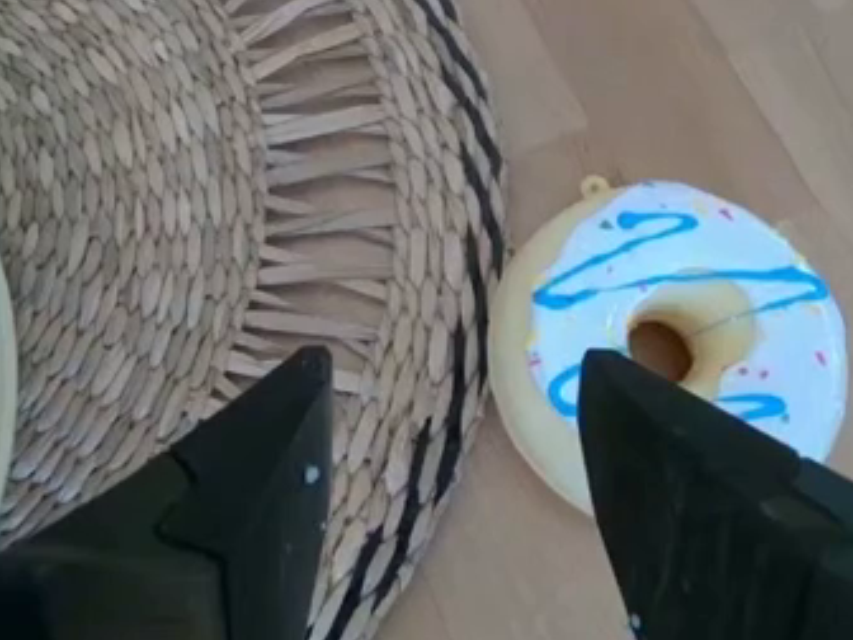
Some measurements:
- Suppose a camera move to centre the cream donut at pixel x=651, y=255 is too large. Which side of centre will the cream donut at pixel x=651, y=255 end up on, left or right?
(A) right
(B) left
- B
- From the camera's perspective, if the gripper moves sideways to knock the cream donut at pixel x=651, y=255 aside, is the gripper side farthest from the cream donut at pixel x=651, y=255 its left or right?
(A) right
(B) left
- B
